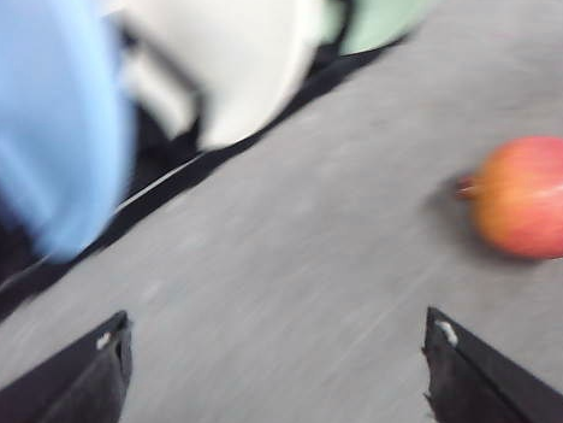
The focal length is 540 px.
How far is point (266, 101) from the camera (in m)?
0.360
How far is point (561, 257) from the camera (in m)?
0.348
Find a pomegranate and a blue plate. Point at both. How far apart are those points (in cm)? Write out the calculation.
Pomegranate: at (537, 193), depth ≈ 32.8 cm
Blue plate: at (35, 103), depth ≈ 33.3 cm
Offset across the image ≈ 30.7 cm
Depth offset = 33.3 - 32.8 = 0.5 cm
Distance = sqrt(offset across the image^2 + depth offset^2) = sqrt(30.7^2 + 0.5^2) = 30.7 cm
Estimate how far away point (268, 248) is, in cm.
37.4
